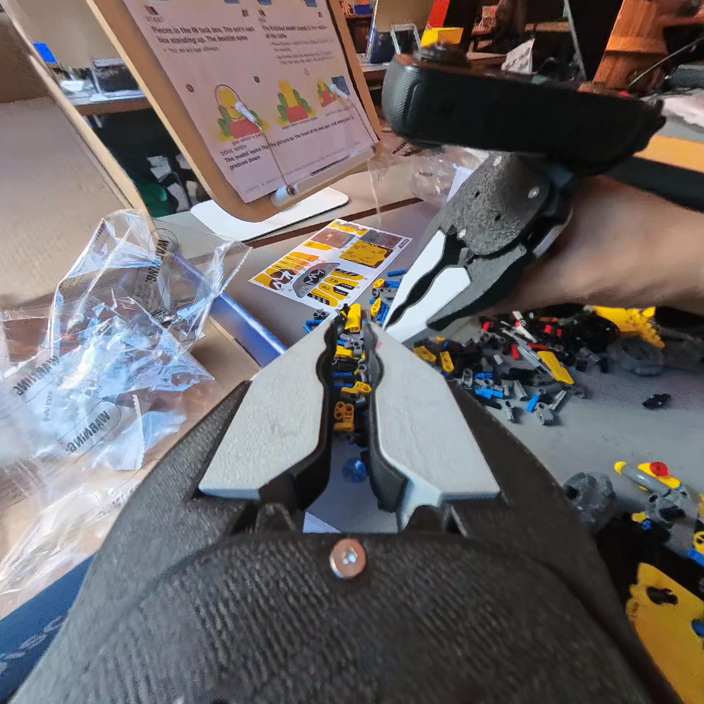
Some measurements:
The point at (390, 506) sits 77 mm from the camera.
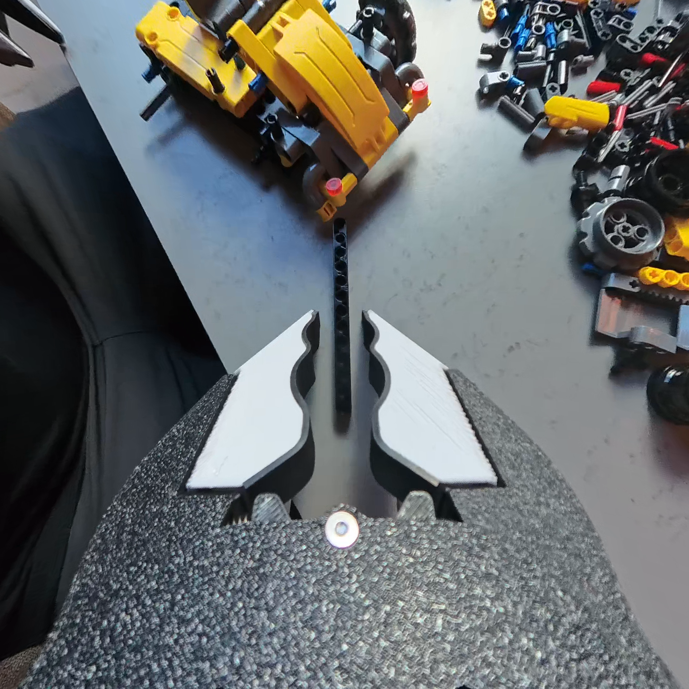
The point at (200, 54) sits 145 mm from the camera.
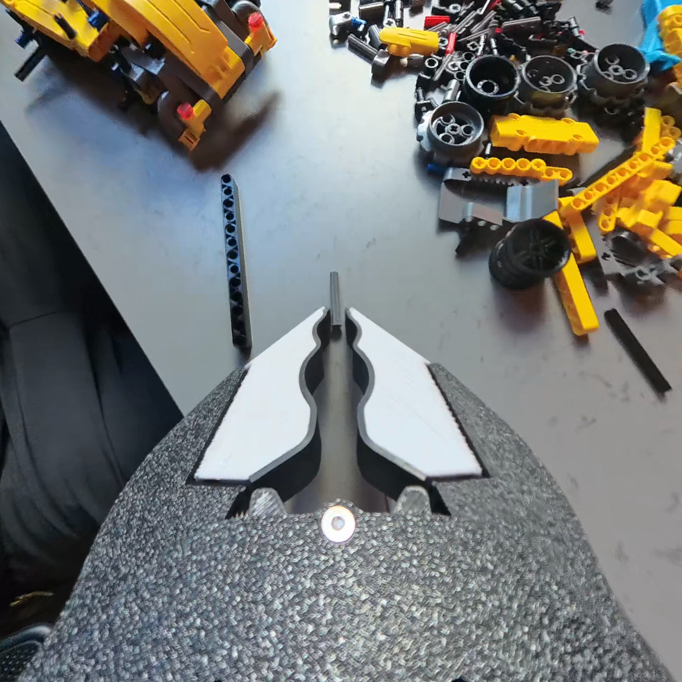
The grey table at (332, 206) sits 169 mm from the camera.
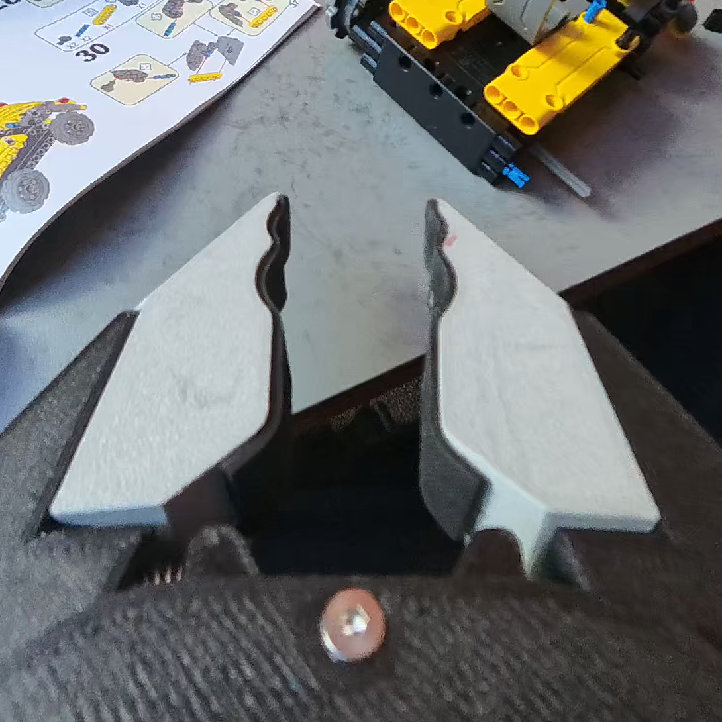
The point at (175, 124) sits 178 mm from the camera.
